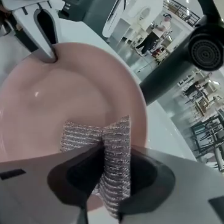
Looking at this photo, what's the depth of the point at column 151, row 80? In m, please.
The camera is 0.118m from the point at column 151, row 80.
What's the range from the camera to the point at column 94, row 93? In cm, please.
It's roughly 13.9cm from the lens.
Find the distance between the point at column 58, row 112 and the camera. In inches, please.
Close to 5.5in.
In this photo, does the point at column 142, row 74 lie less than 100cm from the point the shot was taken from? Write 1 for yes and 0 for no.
0
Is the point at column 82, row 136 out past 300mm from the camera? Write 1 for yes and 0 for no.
0
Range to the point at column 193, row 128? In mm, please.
It's about 1800mm away.
